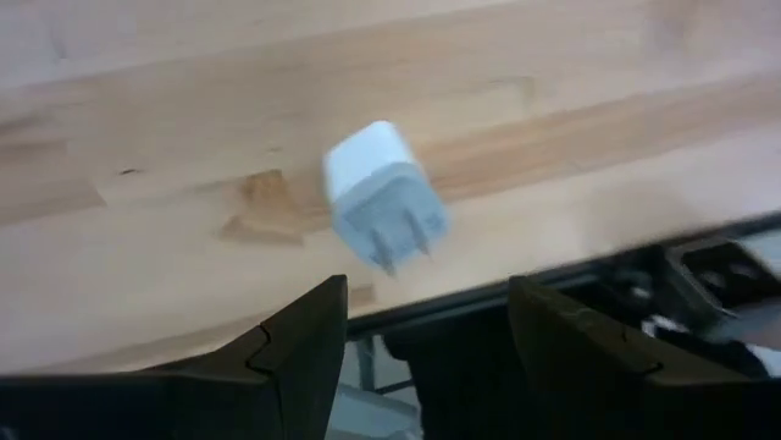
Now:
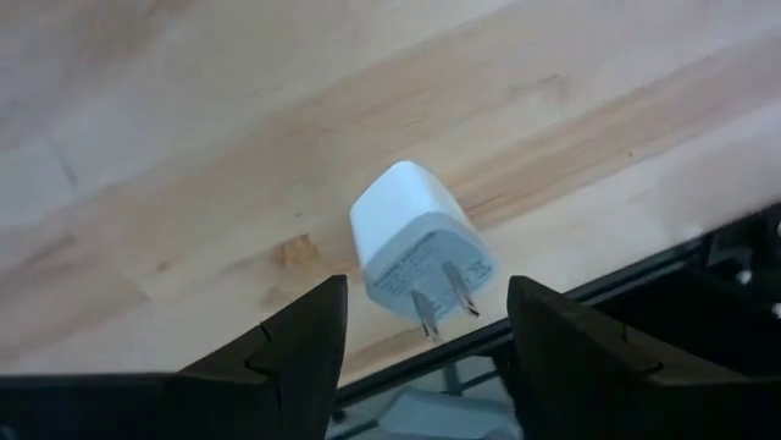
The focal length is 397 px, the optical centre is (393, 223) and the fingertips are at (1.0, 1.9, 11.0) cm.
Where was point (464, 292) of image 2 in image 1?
[417, 240]
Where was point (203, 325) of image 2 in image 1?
[153, 243]
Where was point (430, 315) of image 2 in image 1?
[387, 255]
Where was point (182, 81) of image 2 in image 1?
out of view
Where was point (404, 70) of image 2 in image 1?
[400, 37]
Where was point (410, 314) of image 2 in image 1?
[366, 253]
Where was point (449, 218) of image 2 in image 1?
[417, 170]
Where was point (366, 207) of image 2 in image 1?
[343, 152]
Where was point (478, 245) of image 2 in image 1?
[437, 200]
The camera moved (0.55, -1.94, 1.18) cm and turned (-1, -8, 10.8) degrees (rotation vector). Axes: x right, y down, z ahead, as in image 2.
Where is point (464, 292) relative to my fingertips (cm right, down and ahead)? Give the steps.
Same point in image 1: (417, 240)
Lens distortion: small
With the camera's turn undone = (417, 240) rotated by (1, 8, -10.8) degrees = (475, 223)
Disparity in y = 223 - 292 = -69 px
Pixels from centre = 223 - 223 = 0 px
Depth = (focal length * move down - pixels from centre * move ahead) / disparity = (397 * (-1.94) - 0 * 1.18) / (-69) = (-770.18 - 0) / (-69) = -770.18 / (-69) = 11.2 cm
Right of the camera = (x - centre x) * depth / focal length = (464 - 393) * 11.2 / 397 = 2.0 cm
Down from the camera = (y - centre y) * depth / focal length = (292 - 223) * 11.2 / 397 = 1.9 cm
Offset = (right, down, depth) - fingertips = (2.0, 1.9, 11.2) - (1.0, 1.9, 11.0) = (1.0, 0.0, 0.2) cm
Between the fingers? yes
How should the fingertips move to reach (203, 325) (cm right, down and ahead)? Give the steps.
Same point in image 1: (153, 243)
Lens distortion: small
With the camera's turn undone = (153, 243) rotated by (1, 8, -10.8) degrees = (230, 271)
Disparity in y = 271 - 325 = -54 px
Pixels from centre = 271 - 223 = 48 px
Depth = (focal length * move down - pixels from centre * move ahead) / disparity = (397 * (-1.94) - 48 * 1.18) / (-54) = (-770.18 - 56.64) / (-54) = -826.82 / (-54) = 15.3 cm
Right of the camera = (x - centre x) * depth / focal length = (203 - 393) * 15.3 / 397 = -7.3 cm
Down from the camera = (y - centre y) * depth / focal length = (325 - 223) * 15.3 / 397 = 3.9 cm
Offset = (right, down, depth) - fingertips = (-7.3, 3.9, 15.3) - (1.0, 1.9, 11.0) = (-8.3, 2.0, 4.3) cm
Between the fingers? no
